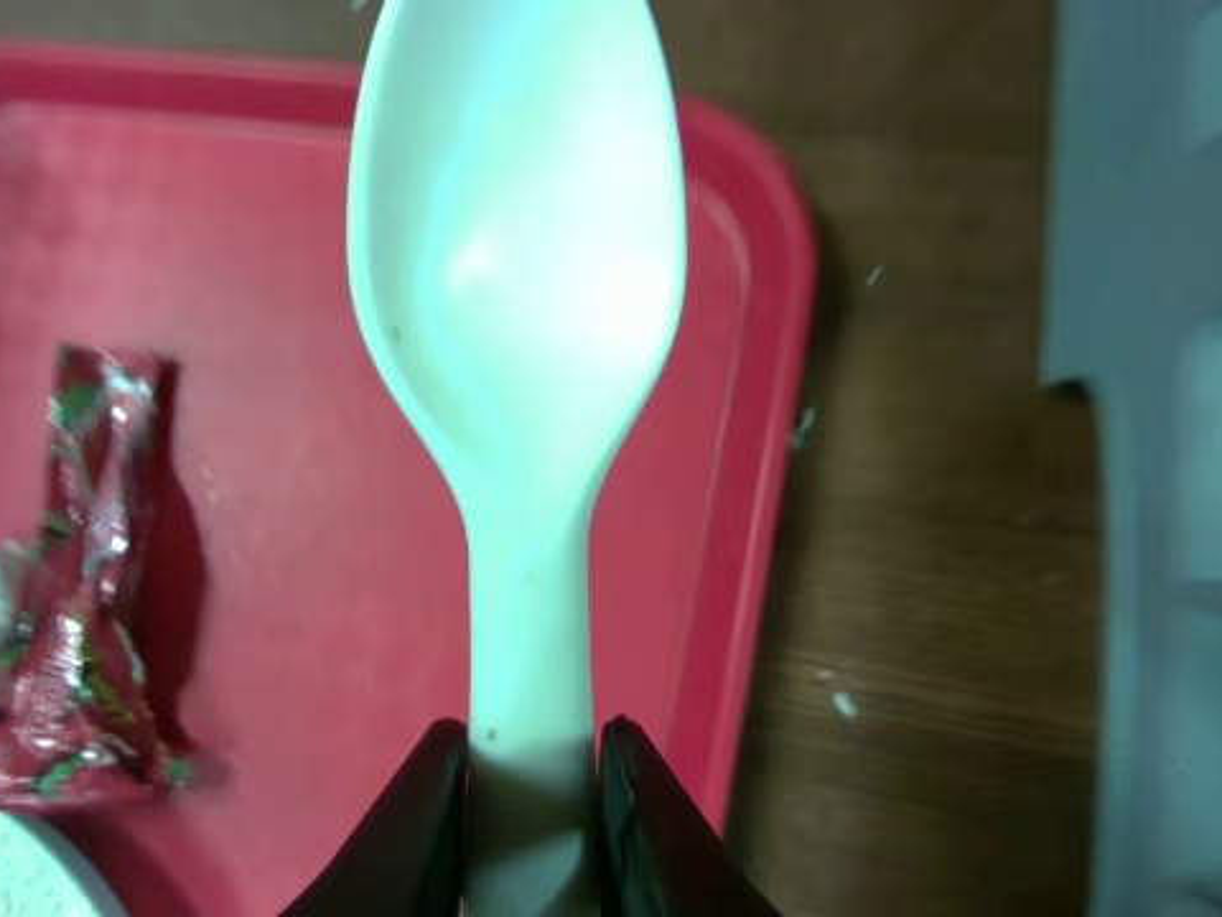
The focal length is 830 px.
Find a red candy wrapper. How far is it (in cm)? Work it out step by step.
Pixel: (72, 750)
Edges: (55, 386), (79, 803)
Size in the image = √((79 − 55)² + (803 − 386)²) = 418 px
Actual size ≈ 11.5 cm
Depth = focal length × actual size / size in the image = 830 × 11.5 / 418 = 22.8 cm
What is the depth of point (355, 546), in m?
0.230
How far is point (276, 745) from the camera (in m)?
0.226
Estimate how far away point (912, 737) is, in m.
0.201
